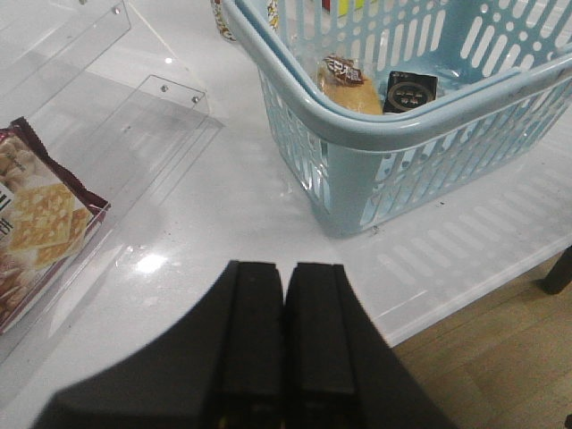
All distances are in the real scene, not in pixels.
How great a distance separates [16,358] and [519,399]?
1.104 metres

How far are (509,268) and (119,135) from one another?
440mm

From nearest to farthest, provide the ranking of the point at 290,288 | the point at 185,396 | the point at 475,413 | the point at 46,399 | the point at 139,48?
1. the point at 185,396
2. the point at 290,288
3. the point at 46,399
4. the point at 139,48
5. the point at 475,413

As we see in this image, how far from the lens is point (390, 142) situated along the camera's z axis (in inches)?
10.33

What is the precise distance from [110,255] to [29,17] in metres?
0.444

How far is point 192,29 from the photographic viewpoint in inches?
25.02

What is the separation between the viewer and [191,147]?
1.654 feet

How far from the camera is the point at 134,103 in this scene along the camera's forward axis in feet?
1.803

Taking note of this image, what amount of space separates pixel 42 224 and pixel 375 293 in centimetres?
29.5

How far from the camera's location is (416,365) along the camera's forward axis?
1.112 m

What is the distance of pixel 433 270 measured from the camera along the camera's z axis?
406mm

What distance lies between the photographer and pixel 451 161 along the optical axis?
15.22 inches

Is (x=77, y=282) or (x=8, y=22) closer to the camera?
(x=77, y=282)

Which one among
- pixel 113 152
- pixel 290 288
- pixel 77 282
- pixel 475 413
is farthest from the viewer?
pixel 475 413

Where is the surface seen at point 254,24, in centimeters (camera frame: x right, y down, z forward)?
(-2.4, -12.5, 32.3)

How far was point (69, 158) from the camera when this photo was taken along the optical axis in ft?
1.637

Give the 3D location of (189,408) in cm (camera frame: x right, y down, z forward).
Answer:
(-1.4, 3.0, 6.1)

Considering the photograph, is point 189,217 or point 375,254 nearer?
point 375,254

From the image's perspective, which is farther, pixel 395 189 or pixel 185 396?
pixel 395 189

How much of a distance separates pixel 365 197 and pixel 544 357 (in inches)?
40.86

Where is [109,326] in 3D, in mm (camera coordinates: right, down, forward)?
(-155, 115, 385)

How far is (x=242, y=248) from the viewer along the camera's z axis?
42.6 centimetres

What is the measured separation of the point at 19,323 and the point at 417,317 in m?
0.347
